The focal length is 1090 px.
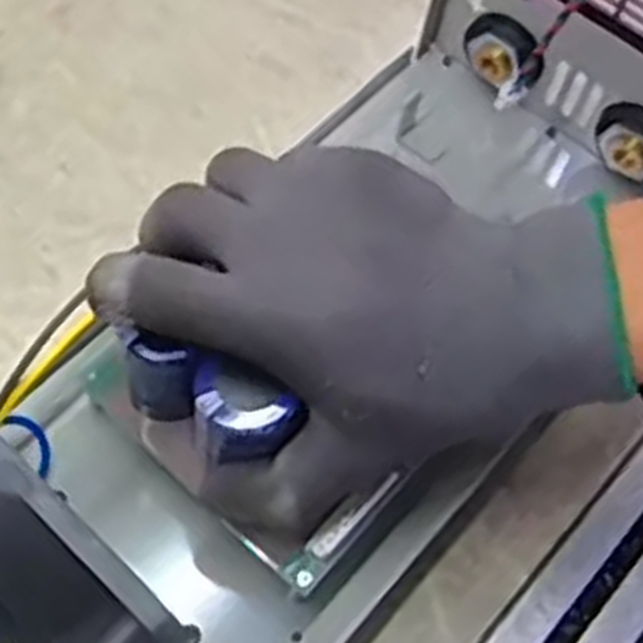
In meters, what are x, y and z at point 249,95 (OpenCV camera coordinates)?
(-0.035, -0.110, 0.522)

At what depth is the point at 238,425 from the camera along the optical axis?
0.344m

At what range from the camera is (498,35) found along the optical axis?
48.5 cm

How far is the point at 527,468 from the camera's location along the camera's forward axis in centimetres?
45.0

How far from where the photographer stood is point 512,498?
444 mm

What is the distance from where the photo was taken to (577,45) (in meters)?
0.467

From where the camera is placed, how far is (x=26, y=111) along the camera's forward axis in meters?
0.497

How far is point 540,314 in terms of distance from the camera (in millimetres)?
334

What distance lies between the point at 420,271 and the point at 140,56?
24.9 cm

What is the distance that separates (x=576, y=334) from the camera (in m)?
0.336

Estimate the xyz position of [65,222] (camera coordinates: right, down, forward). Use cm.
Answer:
(-11.3, -4.4, 47.3)

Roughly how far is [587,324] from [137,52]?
0.287 m

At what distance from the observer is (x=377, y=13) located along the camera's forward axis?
0.554 meters

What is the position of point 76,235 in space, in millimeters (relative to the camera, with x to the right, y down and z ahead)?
(-107, -38, 471)
